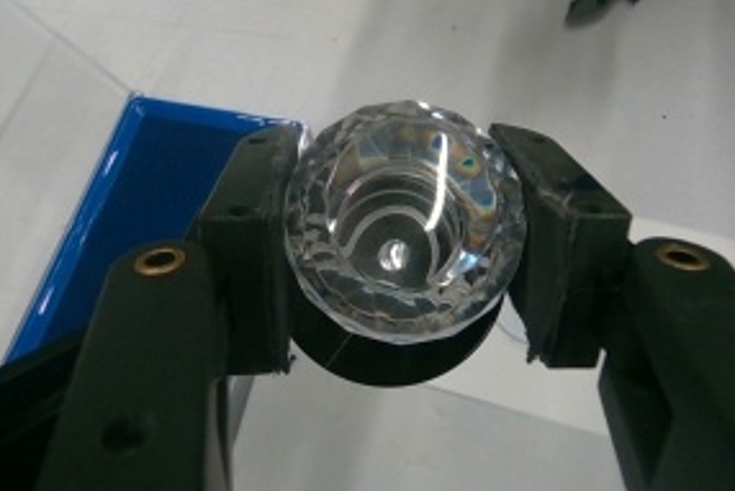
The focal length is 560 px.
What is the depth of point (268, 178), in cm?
9.4
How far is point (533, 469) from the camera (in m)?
0.19
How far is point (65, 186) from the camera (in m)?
0.26
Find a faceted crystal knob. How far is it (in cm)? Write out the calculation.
Location: (404, 214)
Opposite edges: (388, 104), (419, 341)
Apparent size = sqrt((419 - 388)^2 + (341 - 104)^2) = 239 px
True size: about 4.3 cm
Depth = focal length * true size / apparent size = 560 * 4.3 / 239 = 10.1 cm
